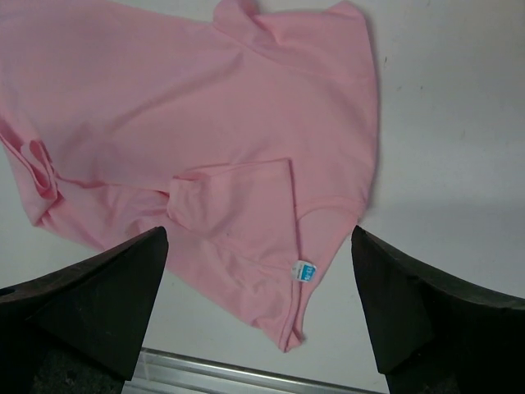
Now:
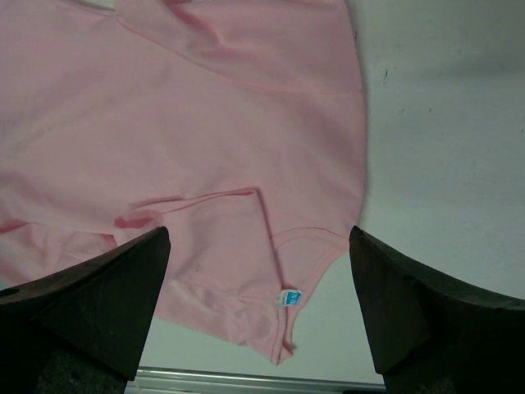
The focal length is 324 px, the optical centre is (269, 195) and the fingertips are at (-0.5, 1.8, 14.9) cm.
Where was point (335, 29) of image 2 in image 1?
[356, 33]
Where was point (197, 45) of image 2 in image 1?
[261, 39]
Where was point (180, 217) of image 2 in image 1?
[223, 179]
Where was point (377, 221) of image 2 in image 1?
[387, 195]
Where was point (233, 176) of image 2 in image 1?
[272, 147]
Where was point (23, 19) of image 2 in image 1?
[153, 28]
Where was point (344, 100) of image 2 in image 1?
[361, 84]
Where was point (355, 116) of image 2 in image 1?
[369, 97]
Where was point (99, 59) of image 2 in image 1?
[194, 52]
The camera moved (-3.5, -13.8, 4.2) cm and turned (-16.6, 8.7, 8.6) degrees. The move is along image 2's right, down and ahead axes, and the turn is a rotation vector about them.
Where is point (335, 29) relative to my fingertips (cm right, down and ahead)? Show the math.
Match in image 1: (356, 33)
Lens distortion: small
Corrected for the turn = (356, 33) rotated by (16.6, -8.7, -8.6) degrees = (281, -112)
Disparity in y = -112 - 29 = -141 px
Pixels from centre = -112 - 195 = -307 px
Depth = (focal length · move down - pixels from centre · move ahead) / disparity = (324 · (-13.8) - (-307) · 4.2) / (-141) = (-4471.2 - (-1289.4)) / (-141) = -3181.8 / (-141) = 22.6 cm
Right of the camera ≈ 4.7 cm
Down from the camera ≈ -11.7 cm
From the fingertips = (right, down, depth) - fingertips = (4.7, -11.7, 22.6) - (-0.5, 1.8, 14.9) = (5.2, -13.5, 7.7) cm
Is that point where the fingertips would close? no
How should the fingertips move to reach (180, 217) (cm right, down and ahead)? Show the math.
Match in image 1: (223, 179)
Lens distortion: small
Corrected for the turn = (223, 179) rotated by (16.6, -8.7, -8.6) degrees = (157, 90)
Disparity in y = 90 - 217 = -127 px
Pixels from centre = 90 - 195 = -105 px
Depth = (focal length · move down - pixels from centre · move ahead) / disparity = (324 · (-13.8) - (-105) · 4.2) / (-127) = (-4471.2 - (-441)) / (-127) = -4030.2 / (-127) = 31.7 cm
Right of the camera = (x - centre x) · depth / focal length = (180 - 269) · 31.7 / 324 = -8.7 cm
Down from the camera = (y - centre y) · depth / focal length = (217 - 195) · 31.7 / 324 = 2.2 cm
From the fingertips = (right, down, depth) - fingertips = (-8.7, 2.2, 31.7) - (-0.5, 1.8, 14.9) = (-8.2, 0.4, 16.8) cm
Is that point where the fingertips would close? no
